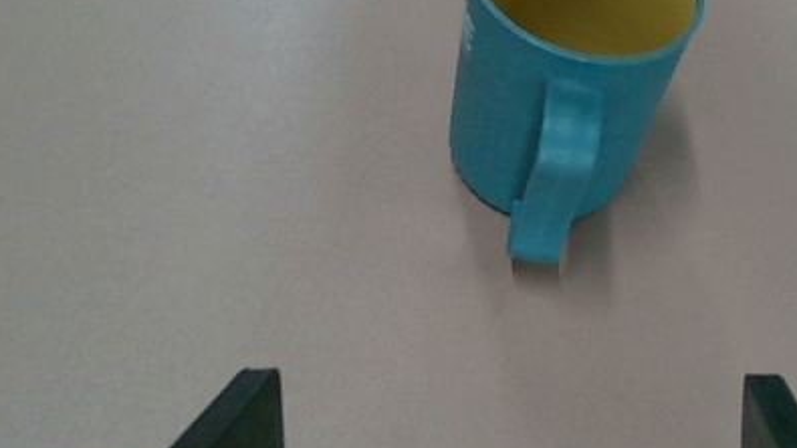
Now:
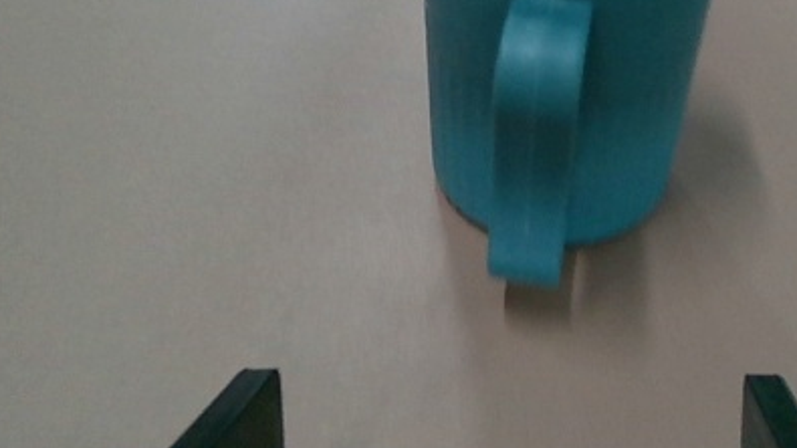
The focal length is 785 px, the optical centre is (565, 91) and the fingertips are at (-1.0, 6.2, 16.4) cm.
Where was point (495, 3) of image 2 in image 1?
[530, 78]
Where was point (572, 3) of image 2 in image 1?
[589, 90]
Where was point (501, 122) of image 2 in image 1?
[538, 176]
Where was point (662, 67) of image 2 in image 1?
[641, 117]
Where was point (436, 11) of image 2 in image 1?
[478, 67]
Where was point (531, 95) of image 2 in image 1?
[561, 162]
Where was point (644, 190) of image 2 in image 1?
[614, 181]
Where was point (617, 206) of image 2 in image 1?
[595, 197]
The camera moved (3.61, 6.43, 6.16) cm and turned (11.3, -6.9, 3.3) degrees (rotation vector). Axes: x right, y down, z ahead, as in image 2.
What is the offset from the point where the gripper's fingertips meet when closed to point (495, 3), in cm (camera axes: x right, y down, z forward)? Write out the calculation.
Match in image 1: (530, 78)
Lens distortion: small
Corrected for the turn = (530, 78) rotated by (-11.3, 6.9, -3.3) degrees = (629, 234)
Disparity in y = 234 − 3 = 231 px
Pixels from centre = 234 − 91 = 143 px
Depth = (focal length × move down − pixels from centre × move ahead) / disparity = (785 × 6.43 − 143 × 6.16) / 231 = (5047.55 − 880.88) / 231 = 4166.67 / 231 = 18.0 cm
Right of the camera = (x − centre x) × depth / focal length = (495 − 565) × 18.0 / 785 = -1.6 cm
Down from the camera = (y − centre y) × depth / focal length = (3 − 91) × 18.0 / 785 = -2.0 cm
Offset = (right, down, depth) − fingertips = (-1.6, -2.0, 18.0) − (-1.0, 6.2, 16.4) = (-0.6, -8.2, 1.6) cm
If I closed now, would that point be between the fingertips? no
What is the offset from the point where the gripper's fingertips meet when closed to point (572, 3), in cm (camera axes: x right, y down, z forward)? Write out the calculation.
Match in image 1: (589, 90)
Lens distortion: small
Corrected for the turn = (589, 90) rotated by (-11.3, 6.9, -3.3) degrees = (691, 244)
Disparity in y = 244 − 3 = 241 px
Pixels from centre = 244 − 91 = 153 px
Depth = (focal length × move down − pixels from centre × move ahead) / disparity = (785 × 6.43 − 153 × 6.16) / 241 = (5047.55 − 942.48) / 241 = 4105.07 / 241 = 17.0 cm
Right of the camera = (x − centre x) × depth / focal length = (572 − 565) × 17.0 / 785 = 0.2 cm
Down from the camera = (y − centre y) × depth / focal length = (3 − 91) × 17.0 / 785 = -1.9 cm
Offset = (right, down, depth) − fingertips = (0.2, -1.9, 17.0) − (-1.0, 6.2, 16.4) = (1.2, -8.1, 0.6) cm
If I closed now, would that point be between the fingertips? no
